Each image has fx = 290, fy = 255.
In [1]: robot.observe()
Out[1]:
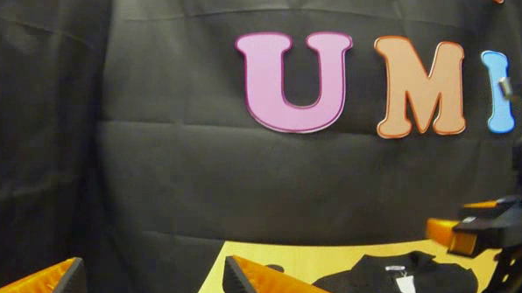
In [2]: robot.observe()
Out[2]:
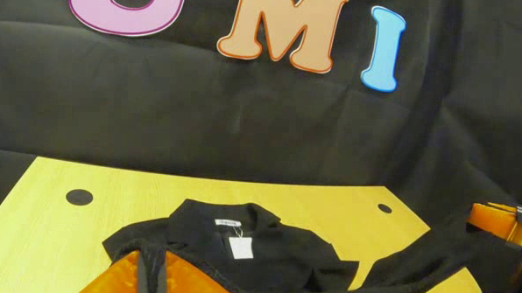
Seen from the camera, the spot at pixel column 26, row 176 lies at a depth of 377 mm.
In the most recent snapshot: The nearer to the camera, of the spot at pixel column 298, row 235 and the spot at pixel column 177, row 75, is the spot at pixel column 298, row 235.
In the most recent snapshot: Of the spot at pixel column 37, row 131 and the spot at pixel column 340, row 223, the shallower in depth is the spot at pixel column 37, row 131.
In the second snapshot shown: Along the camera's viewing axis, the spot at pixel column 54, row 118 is 488 mm out.
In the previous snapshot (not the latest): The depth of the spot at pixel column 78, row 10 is 529 mm.
